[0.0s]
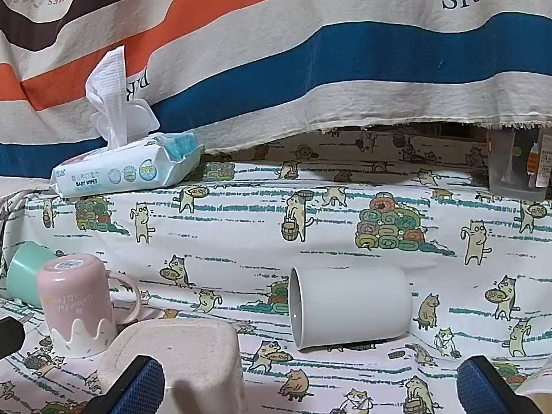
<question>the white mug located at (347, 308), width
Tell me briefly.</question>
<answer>About 7.4 cm across.</answer>
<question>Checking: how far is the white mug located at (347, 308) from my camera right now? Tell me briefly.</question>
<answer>Looks like 31.6 cm.</answer>
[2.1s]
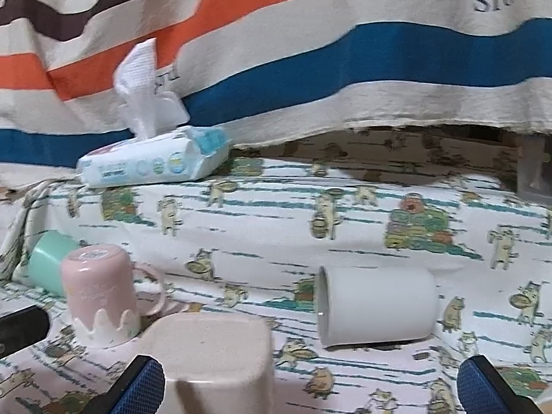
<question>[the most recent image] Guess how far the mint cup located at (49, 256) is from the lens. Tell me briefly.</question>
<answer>About 40.1 cm.</answer>
